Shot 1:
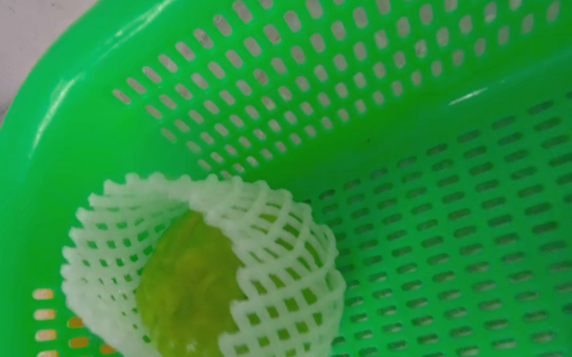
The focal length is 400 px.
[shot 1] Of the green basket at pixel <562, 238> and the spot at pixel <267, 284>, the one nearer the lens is the spot at pixel <267, 284>.
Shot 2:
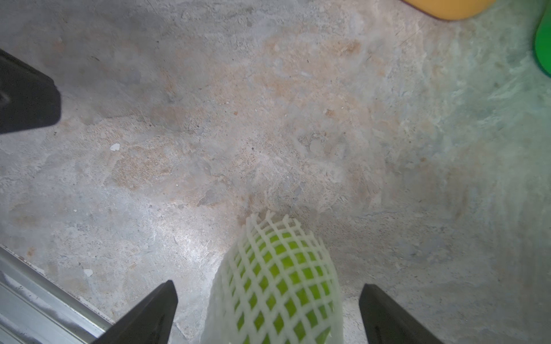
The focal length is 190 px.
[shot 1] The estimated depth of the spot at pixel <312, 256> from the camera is 13.7 centimeters.
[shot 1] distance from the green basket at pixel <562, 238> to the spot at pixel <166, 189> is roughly 13.8 centimeters
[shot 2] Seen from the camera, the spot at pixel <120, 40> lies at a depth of 18.8 centimeters.
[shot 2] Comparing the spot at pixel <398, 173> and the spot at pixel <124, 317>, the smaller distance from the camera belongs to the spot at pixel <124, 317>.
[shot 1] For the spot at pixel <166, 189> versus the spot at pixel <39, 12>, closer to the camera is the spot at pixel <166, 189>.
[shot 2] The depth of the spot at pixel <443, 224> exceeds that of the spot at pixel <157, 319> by 9.7 centimeters.
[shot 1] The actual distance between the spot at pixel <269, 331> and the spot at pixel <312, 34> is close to 8.9 centimeters.
